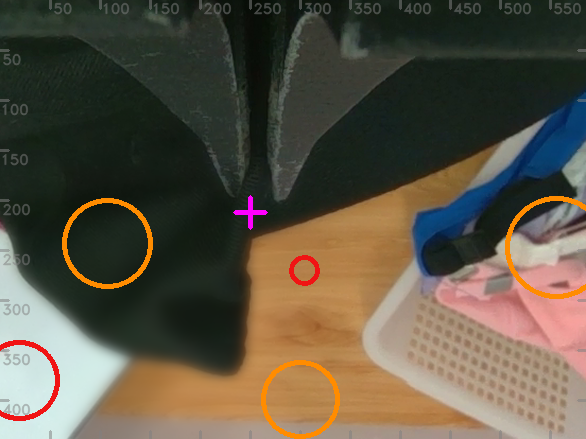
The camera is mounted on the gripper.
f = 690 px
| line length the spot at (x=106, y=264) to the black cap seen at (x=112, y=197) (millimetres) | 17 |
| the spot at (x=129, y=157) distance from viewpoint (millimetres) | 175 |
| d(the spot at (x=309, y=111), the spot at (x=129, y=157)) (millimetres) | 88 |
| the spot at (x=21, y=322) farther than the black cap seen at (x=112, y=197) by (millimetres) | 507 |
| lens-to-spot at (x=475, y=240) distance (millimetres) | 450 |
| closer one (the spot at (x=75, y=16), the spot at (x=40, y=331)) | spot at (x=75, y=16) |
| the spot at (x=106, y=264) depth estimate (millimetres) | 173 |
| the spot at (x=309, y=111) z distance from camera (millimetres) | 98 |
